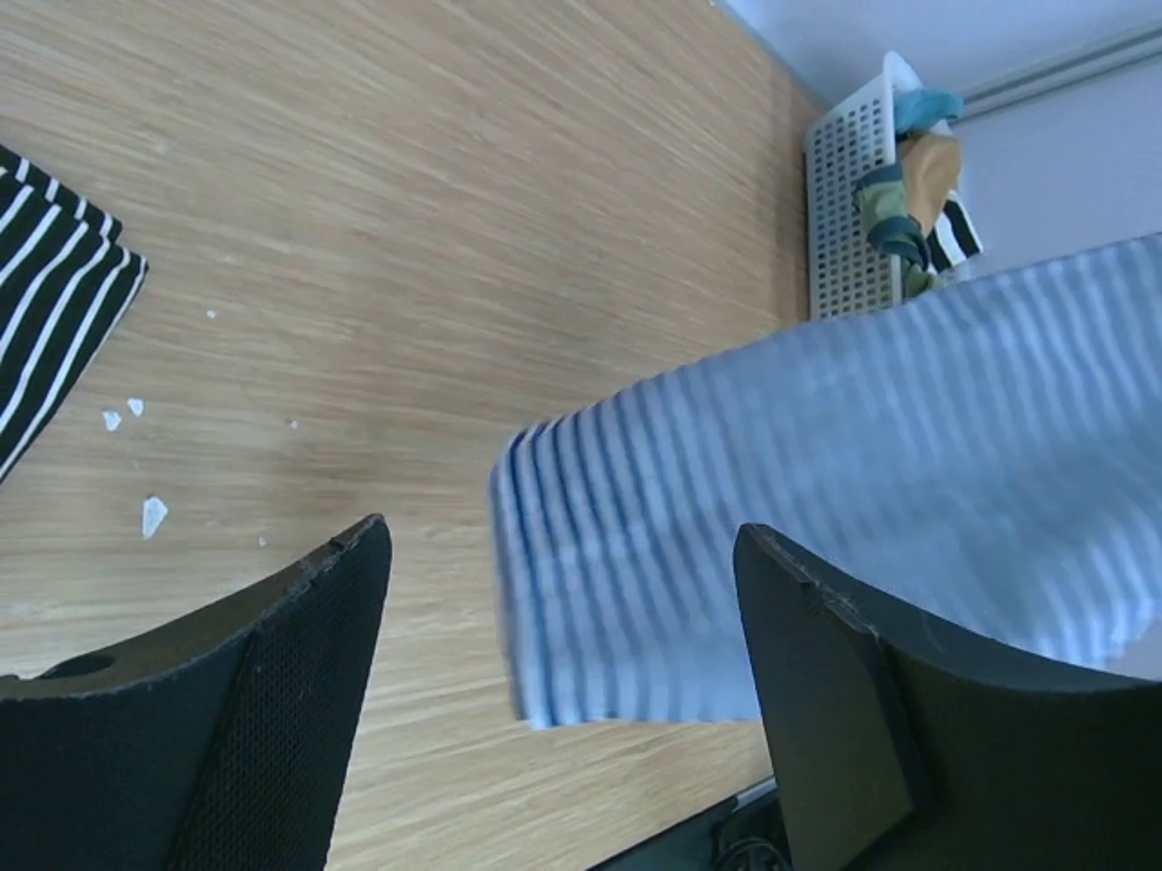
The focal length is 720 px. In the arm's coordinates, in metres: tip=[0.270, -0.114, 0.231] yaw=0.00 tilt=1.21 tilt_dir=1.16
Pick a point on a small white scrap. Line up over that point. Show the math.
Small white scrap: pixel (155, 508)
Going straight down, the gripper lands at: (191, 537)
Error right in the image ≈ -0.015 m
Error up in the image ≈ 0.011 m
Image right, in the arm's axes = (cos(yaw), sin(yaw)) = (cos(0.00), sin(0.00)) = (1.000, 0.000)
Image up, in the arm's axes = (-sin(yaw), cos(yaw)) = (0.000, 1.000)
Move = error right × image right + error up × image up = -0.015 × (1.000, 0.000) + 0.011 × (0.000, 1.000) = (-0.015, 0.011) m
New position = tip + move = (0.270, -0.114) + (-0.015, 0.011) = (0.255, -0.103) m
Length of the move = √((-0.015)² + 0.011²) = 0.019 m
Already lined up (within 0.02 m)? 0.019 < 0.02, so yes
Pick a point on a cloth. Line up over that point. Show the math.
Cloth: pixel (69, 282)
Going straight down, the gripper lands at: (191, 537)
Error right in the image ≈ -0.055 m
Error up in the image ≈ 0.093 m
Image right, in the arm's axes = (cos(yaw), sin(yaw)) = (cos(0.00), sin(0.00)) = (1.000, 0.000)
Image up, in the arm's axes = (-sin(yaw), cos(yaw)) = (0.000, 1.000)
Move = error right × image right + error up × image up = -0.055 × (1.000, 0.000) + 0.093 × (0.000, 1.000) = (-0.055, 0.093) m
New position = tip + move = (0.270, -0.114) + (-0.055, 0.093) = (0.215, -0.021) m
Length of the move = √((-0.055)² + 0.093²) = 0.108 m
Already lined up (within 0.02 m)? 0.108 ≥ 0.02, so no
